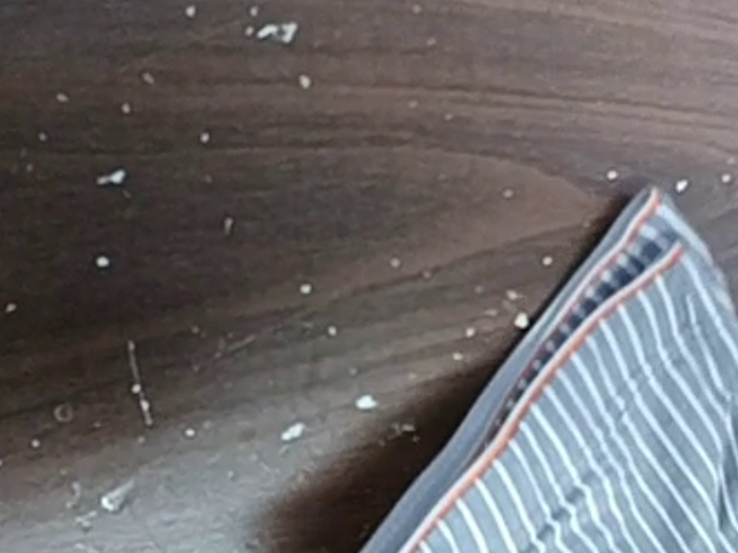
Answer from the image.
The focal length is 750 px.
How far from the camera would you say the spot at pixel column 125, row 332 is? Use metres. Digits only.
0.155

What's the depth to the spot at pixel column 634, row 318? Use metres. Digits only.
0.197

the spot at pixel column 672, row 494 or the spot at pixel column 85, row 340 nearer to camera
spot at pixel column 85, row 340

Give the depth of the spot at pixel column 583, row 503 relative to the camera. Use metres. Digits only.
0.186

